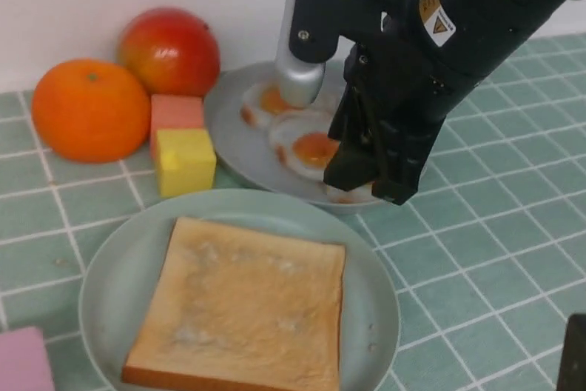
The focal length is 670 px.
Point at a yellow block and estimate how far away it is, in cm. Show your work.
Pixel: (184, 158)
Edge pixels: (182, 130), (189, 191)
Apparent size = √((189 - 182)² + (191 - 130)²) = 61 px
Actual size ≈ 4.3 cm
Depth = focal length · actual size / apparent size = 670 · 4.3 / 61 = 47.2 cm
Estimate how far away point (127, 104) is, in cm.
45.5
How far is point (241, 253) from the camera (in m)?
0.411
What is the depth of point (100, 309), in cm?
37.8
